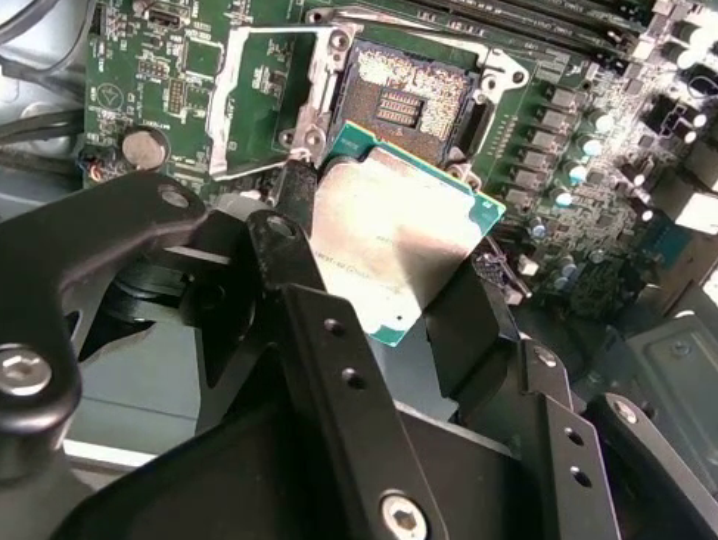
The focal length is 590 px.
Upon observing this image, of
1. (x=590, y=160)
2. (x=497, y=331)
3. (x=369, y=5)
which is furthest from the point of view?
(x=590, y=160)

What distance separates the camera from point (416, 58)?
0.260 metres

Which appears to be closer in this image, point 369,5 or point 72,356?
point 72,356

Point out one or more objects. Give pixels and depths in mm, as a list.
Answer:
- cpu cover (258,87): 269 mm

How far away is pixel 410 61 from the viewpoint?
0.855 ft

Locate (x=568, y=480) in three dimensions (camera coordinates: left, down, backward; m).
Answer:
(-0.030, 0.030, -0.084)

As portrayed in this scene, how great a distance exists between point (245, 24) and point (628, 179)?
0.650ft

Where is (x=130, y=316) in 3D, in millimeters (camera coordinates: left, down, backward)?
(42, 9, -107)

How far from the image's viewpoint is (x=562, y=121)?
0.273 metres

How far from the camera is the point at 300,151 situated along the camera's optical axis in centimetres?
27.9

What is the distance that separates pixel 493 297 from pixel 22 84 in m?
0.265

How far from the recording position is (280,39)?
25.7cm

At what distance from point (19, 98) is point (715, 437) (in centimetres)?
35.3

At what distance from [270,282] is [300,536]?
44 millimetres

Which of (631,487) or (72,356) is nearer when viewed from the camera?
(72,356)

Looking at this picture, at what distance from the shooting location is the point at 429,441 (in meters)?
0.087

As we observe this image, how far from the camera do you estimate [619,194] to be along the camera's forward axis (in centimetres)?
30.2

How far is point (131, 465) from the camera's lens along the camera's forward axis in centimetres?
18.6
